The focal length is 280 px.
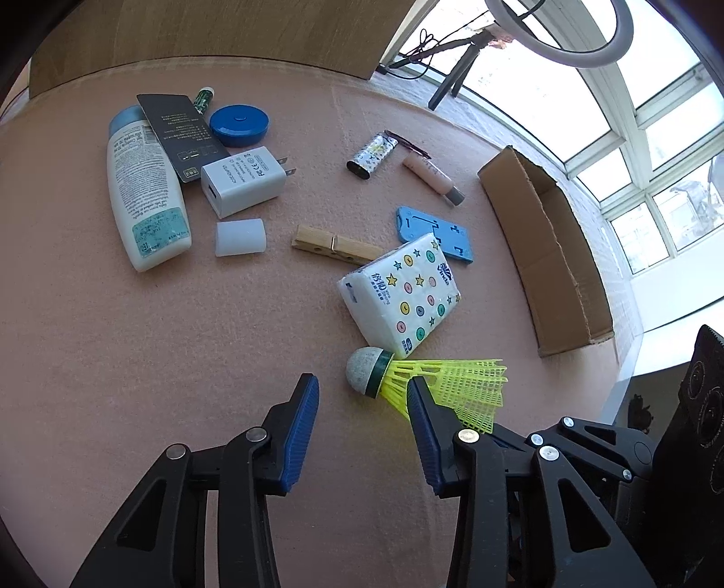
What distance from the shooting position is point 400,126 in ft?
0.932

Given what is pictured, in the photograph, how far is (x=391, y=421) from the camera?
0.160 meters

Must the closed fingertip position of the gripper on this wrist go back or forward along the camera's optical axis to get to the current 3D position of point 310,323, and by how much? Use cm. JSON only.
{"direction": "forward", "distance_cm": 2.8}

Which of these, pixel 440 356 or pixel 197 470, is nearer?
pixel 197 470

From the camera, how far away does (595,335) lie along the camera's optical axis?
1.011 feet

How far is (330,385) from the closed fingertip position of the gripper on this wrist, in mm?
29

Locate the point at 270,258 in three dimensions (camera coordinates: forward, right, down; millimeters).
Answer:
(160, -56, -31)

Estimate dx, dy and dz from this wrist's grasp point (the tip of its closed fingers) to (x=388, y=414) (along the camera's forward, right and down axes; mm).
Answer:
(30, 15, 30)

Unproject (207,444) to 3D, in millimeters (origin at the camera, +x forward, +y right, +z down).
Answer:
(111, -78, 68)

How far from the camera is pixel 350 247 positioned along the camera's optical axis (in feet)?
0.576

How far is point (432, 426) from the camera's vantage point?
0.085 metres

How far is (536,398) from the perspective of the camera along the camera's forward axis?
0.773 feet

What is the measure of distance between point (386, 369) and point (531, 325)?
0.217m

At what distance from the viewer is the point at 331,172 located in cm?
20.6

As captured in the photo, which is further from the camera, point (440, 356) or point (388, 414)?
point (440, 356)

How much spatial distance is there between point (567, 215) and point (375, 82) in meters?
0.368

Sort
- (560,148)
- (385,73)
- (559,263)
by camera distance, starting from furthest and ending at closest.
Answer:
(560,148) > (385,73) > (559,263)

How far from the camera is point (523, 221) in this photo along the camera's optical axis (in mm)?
268

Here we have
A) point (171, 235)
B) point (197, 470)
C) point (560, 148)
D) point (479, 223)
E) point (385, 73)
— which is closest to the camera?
point (197, 470)

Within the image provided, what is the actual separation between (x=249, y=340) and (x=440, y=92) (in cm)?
45.9

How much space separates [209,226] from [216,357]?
0.264ft

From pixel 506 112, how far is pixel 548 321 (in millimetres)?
680

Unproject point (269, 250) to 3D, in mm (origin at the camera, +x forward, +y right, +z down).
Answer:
(161, -58, -36)

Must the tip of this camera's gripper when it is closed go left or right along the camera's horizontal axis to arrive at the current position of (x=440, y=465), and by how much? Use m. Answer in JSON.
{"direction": "right", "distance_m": 0.022}

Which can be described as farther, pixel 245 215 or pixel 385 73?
pixel 385 73

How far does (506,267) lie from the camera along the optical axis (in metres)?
0.277

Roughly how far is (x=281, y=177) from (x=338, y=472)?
180mm
